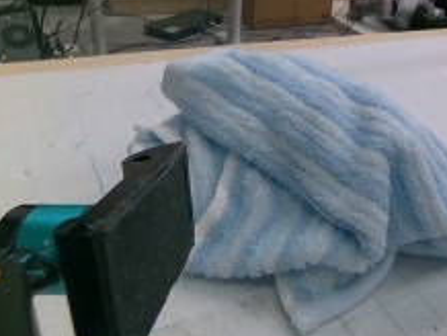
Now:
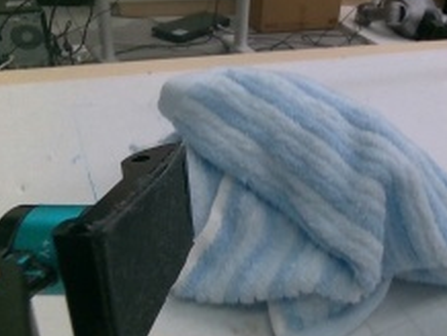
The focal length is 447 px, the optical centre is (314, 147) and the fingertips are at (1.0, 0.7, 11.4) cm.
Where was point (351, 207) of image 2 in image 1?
[356, 180]
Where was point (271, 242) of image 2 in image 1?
[277, 217]
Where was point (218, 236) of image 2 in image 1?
[224, 213]
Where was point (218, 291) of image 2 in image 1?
[226, 266]
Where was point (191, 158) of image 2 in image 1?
[195, 140]
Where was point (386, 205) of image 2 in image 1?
[390, 177]
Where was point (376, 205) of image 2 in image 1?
[380, 177]
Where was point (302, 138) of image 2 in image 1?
[305, 114]
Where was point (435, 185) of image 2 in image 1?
[437, 158]
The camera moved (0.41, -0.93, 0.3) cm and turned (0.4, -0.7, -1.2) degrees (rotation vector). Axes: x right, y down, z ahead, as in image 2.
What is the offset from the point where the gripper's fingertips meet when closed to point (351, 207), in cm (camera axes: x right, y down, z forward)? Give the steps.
Match in image 1: (356, 180)
Lens distortion: small
Corrected for the turn = (356, 180) rotated by (-0.4, 0.7, 1.2) degrees = (361, 184)
Shift in y = 184 - 207 = -23 px
Pixels from centre = 184 - 147 = 37 px
Depth = (focal length * move down - pixels from centre * move ahead) / shift = (447 * (-0.93) - 37 * 0.3) / (-23) = (-415.71 - 11.1) / (-23) = -426.81 / (-23) = 18.6 cm
Right of the camera = (x - centre x) * depth / focal length = (351 - 314) * 18.6 / 447 = 1.5 cm
Down from the camera = (y - centre y) * depth / focal length = (207 - 147) * 18.6 / 447 = 2.5 cm
From the fingertips = (right, down, depth) - fingertips = (1.5, 2.5, 18.6) - (1.0, 0.7, 11.4) = (0.5, 1.8, 7.2) cm
Between the fingers? no
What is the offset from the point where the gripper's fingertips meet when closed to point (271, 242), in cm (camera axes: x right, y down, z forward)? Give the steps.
Match in image 1: (277, 217)
Lens distortion: small
Corrected for the turn = (277, 217) rotated by (-0.4, 0.7, 1.2) degrees = (281, 219)
Shift in y = 219 - 242 = -23 px
Pixels from centre = 219 - 147 = 72 px
Depth = (focal length * move down - pixels from centre * move ahead) / shift = (447 * (-0.93) - 72 * 0.3) / (-23) = (-415.71 - 21.6) / (-23) = -437.31 / (-23) = 19.0 cm
Right of the camera = (x - centre x) * depth / focal length = (271 - 314) * 19.0 / 447 = -1.8 cm
Down from the camera = (y - centre y) * depth / focal length = (242 - 147) * 19.0 / 447 = 4.0 cm
From the fingertips = (right, down, depth) - fingertips = (-1.8, 4.0, 19.0) - (1.0, 0.7, 11.4) = (-2.8, 3.3, 7.6) cm
Between the fingers? no
